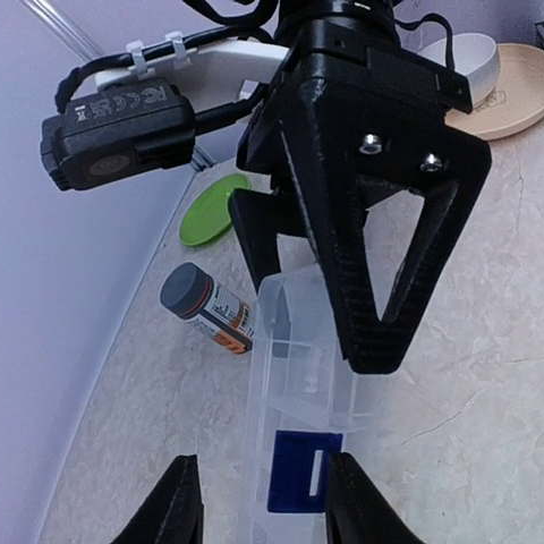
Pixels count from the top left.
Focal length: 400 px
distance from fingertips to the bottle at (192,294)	285 mm
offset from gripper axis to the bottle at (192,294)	61 mm to the left, then 94 mm down
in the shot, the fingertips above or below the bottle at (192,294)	below
